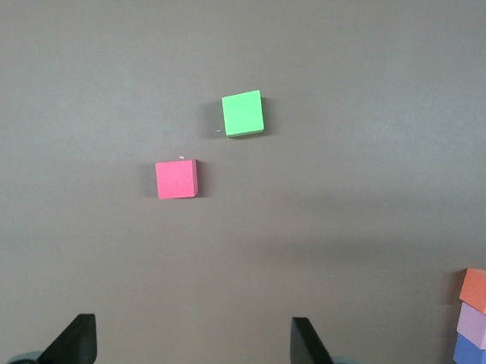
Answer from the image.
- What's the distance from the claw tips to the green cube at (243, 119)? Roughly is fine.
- Roughly 41 cm.
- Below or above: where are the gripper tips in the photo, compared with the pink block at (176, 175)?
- The gripper tips appear below the pink block at (176, 175) in the photo.
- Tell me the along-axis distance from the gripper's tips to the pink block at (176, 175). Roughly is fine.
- Estimated 38 cm.
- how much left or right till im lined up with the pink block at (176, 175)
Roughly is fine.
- 5 cm left, approximately.
